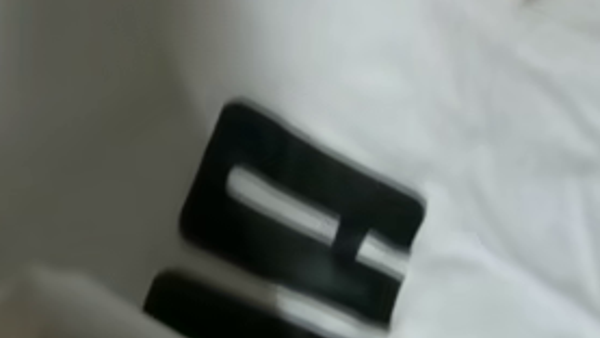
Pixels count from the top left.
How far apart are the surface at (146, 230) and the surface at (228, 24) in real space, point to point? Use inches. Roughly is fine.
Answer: 3 inches
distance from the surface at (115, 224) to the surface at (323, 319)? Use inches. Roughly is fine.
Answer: 3 inches
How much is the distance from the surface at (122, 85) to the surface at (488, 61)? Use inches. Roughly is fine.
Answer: 6 inches
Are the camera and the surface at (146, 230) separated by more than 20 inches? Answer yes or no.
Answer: no
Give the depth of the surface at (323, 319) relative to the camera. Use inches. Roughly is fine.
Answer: 9 inches
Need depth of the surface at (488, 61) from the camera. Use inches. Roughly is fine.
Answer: 11 inches
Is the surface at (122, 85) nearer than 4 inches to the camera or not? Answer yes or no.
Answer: no
